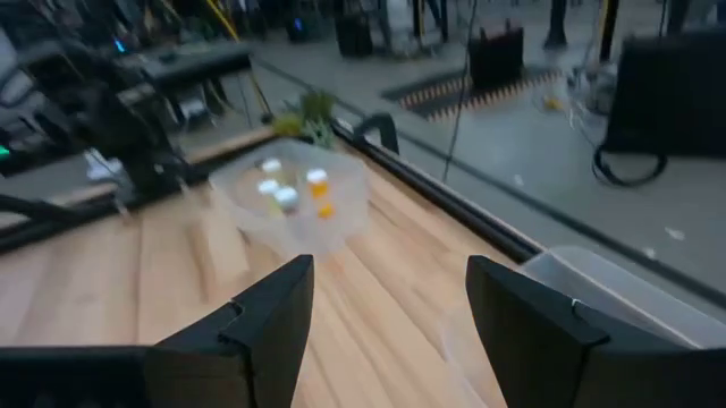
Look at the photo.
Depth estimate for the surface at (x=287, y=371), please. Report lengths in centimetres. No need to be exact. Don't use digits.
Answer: Eight centimetres
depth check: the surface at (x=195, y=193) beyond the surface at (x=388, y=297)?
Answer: Yes
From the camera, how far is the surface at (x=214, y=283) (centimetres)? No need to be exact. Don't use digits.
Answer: Forty-five centimetres
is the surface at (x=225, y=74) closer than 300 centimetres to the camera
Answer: Yes
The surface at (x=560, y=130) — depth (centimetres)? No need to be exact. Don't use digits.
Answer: Two hundred twenty-five centimetres
